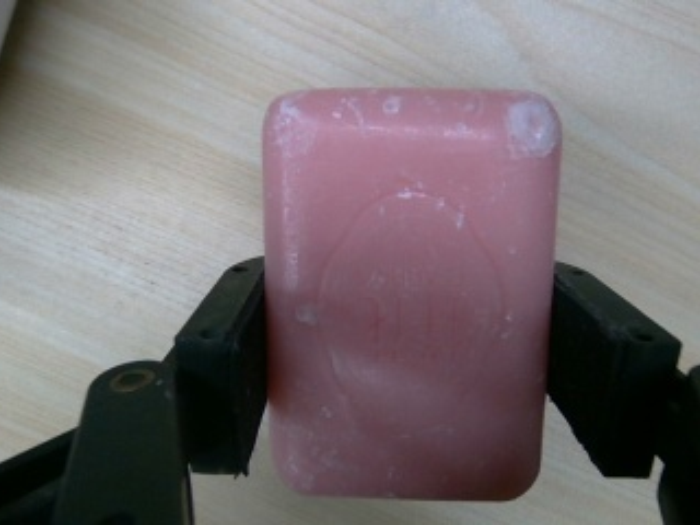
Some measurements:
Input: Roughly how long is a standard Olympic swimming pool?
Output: 50 metres
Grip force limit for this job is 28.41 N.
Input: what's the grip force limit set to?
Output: 28.41 N
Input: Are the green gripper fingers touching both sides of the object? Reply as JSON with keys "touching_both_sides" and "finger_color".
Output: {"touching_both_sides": true, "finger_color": "black, not green"}
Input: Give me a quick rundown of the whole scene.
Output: A pink bar of soap with rounded corners sits between two black gripper jaws. It has a faint oval marking on its face and some whitish scuffs. The surface behind it is pale with a wood grain.
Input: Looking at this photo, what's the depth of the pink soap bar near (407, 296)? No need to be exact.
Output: about 8 cm
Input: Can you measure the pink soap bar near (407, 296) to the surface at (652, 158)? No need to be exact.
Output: about 10 cm
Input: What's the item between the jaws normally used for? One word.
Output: Washing
